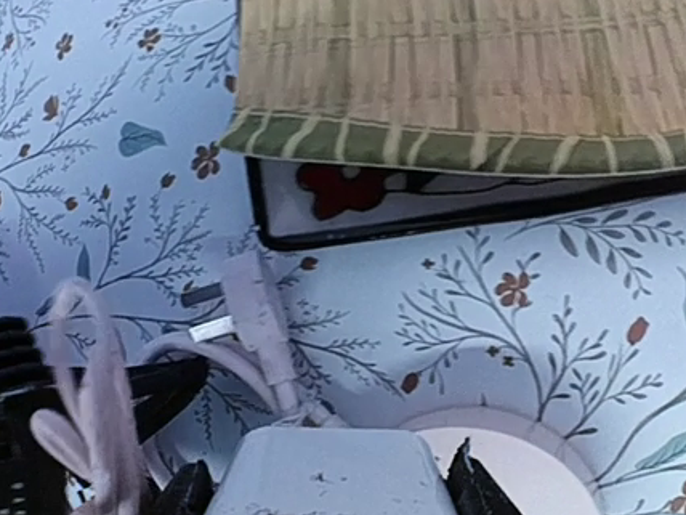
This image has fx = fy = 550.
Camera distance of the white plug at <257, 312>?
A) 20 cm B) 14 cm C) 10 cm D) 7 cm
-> A)
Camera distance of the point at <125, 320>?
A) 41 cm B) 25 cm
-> B)
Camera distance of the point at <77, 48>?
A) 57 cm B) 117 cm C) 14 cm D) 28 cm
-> D)
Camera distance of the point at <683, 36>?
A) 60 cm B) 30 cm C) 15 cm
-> C)
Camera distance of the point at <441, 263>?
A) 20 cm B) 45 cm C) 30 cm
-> A)
